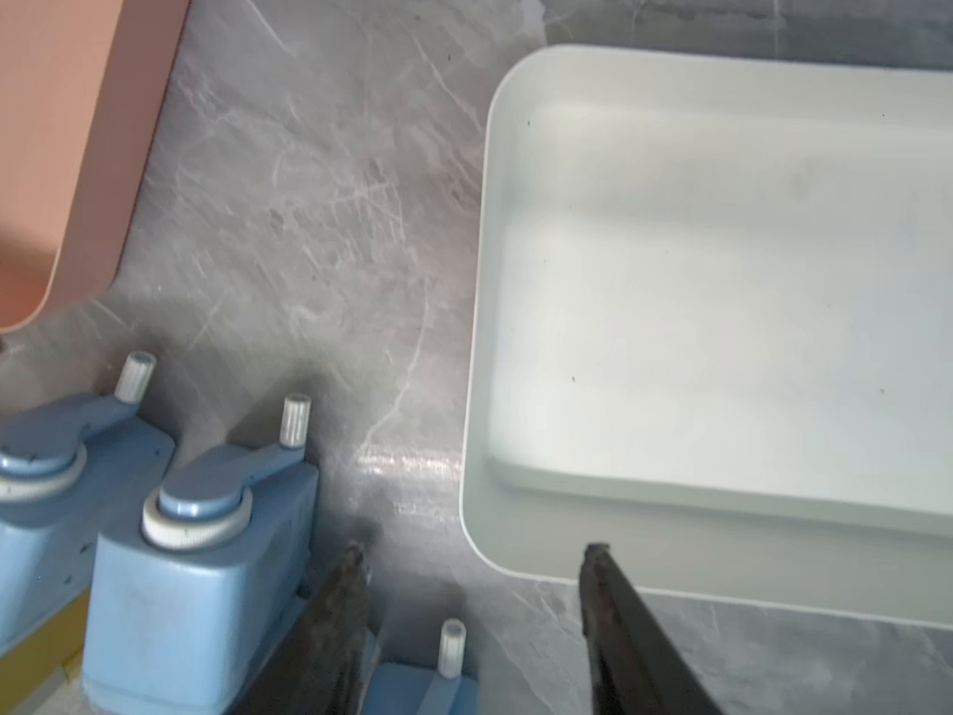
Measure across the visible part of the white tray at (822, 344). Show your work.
Actual size ≈ 18.8 cm
Edges: (811, 610), (847, 68)
Apparent size = √((847 - 811)² + (610 - 68)²) = 543 px
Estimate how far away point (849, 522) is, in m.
0.22
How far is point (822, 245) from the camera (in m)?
0.20
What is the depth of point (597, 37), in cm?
20.3
